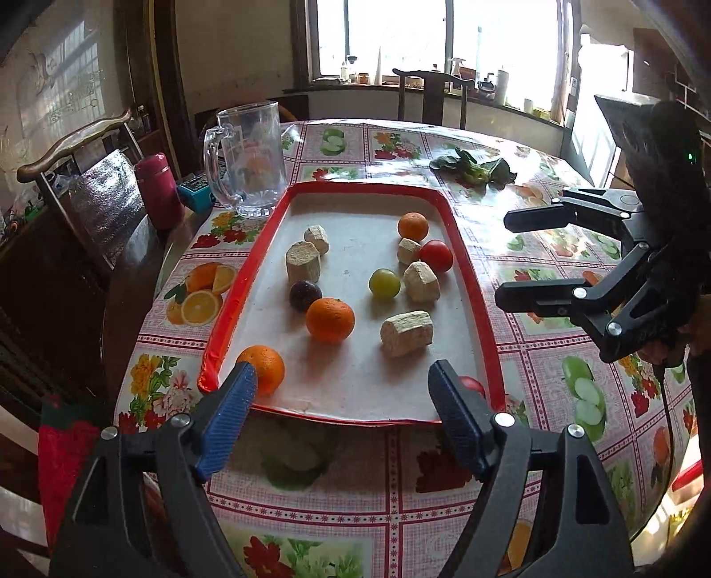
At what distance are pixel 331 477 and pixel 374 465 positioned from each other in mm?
28

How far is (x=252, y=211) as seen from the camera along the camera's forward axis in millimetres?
348

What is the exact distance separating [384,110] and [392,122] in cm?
108.5

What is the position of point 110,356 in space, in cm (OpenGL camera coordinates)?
(-26.9, -7.5, -22.7)

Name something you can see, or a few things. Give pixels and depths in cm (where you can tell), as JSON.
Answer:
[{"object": "tomato", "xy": [437, 256], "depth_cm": 25.1}, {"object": "green fruit", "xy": [384, 282], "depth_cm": 23.0}, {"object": "dark plum-like fruit", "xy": [305, 295], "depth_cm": 22.1}, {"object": "red-rimmed tray", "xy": [231, 296], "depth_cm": 21.1}, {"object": "glass mug", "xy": [249, 158]}]

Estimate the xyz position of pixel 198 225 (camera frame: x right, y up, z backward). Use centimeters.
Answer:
(-20.9, 9.6, -35.4)

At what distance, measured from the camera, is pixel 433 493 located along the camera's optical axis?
0.427ft

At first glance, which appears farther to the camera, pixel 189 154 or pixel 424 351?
pixel 189 154

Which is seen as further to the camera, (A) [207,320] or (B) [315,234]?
(B) [315,234]

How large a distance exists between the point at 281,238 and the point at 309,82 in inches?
61.41

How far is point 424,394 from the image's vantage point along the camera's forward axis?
180 millimetres

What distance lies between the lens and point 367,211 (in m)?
0.344

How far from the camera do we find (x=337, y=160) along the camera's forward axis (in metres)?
0.450

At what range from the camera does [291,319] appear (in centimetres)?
22.8

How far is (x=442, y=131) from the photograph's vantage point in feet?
1.685

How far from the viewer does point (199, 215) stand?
0.375 metres

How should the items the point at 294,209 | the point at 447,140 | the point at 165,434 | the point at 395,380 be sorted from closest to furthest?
the point at 165,434 < the point at 395,380 < the point at 294,209 < the point at 447,140

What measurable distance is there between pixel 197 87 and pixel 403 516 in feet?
6.817
